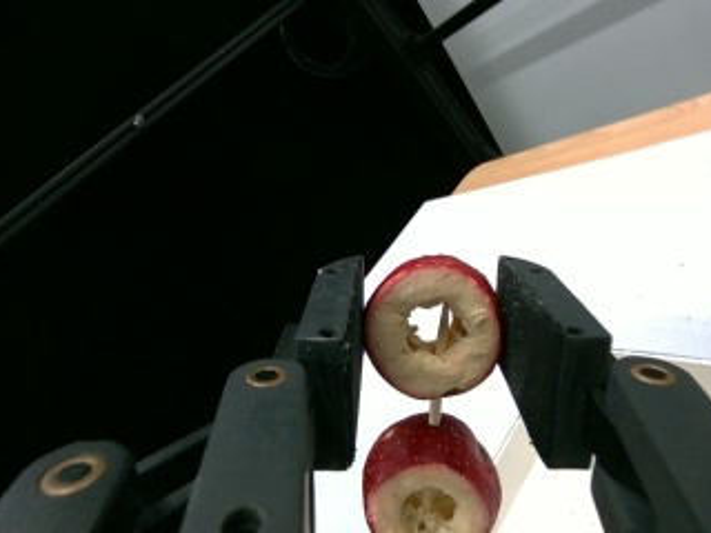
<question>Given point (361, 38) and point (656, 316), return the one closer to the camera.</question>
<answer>Point (656, 316)</answer>
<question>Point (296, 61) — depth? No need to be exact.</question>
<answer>1376mm</answer>
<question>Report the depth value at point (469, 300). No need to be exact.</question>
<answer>82mm</answer>
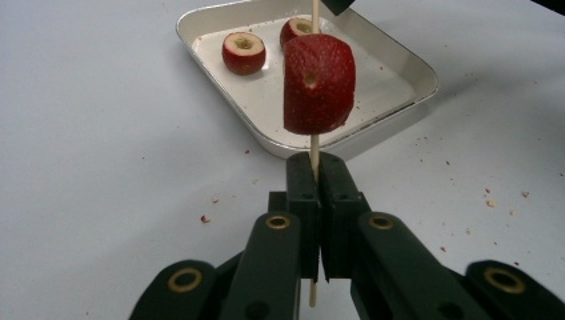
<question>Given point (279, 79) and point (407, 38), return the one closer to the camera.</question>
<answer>Point (279, 79)</answer>
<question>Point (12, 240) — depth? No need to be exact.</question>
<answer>118mm</answer>
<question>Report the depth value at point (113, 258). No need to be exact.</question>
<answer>119mm</answer>
